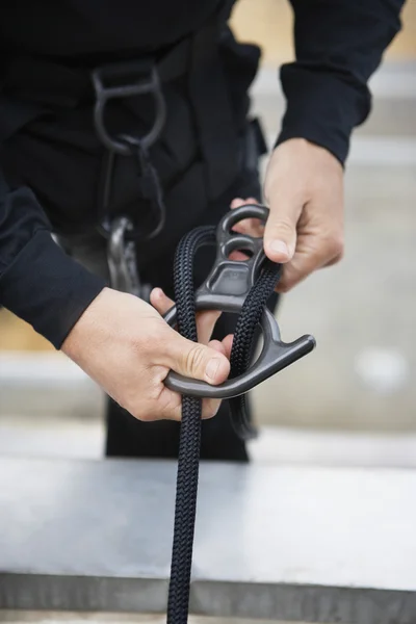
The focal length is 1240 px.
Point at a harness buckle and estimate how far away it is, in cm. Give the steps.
Location: (127, 88)
Opposite edges: (126, 155), (128, 61)
Size in the image = √((128 − 126)² + (155 − 61)²) = 94 px
Real size ≈ 8.5 cm
Depth = focal length × real size / size in the image = 1240 × 8.5 / 94 = 112.1 cm
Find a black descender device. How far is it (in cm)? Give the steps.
Location: (233, 301)
Opposite edges: (239, 209), (239, 394)
Size in the image = 394 − 209 = 185 px
Real size ≈ 14.2 cm
Depth = focal length × real size / size in the image = 1240 × 14.2 / 185 = 95.2 cm
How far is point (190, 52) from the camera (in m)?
1.159
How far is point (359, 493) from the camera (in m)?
1.039
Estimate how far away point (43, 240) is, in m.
0.974
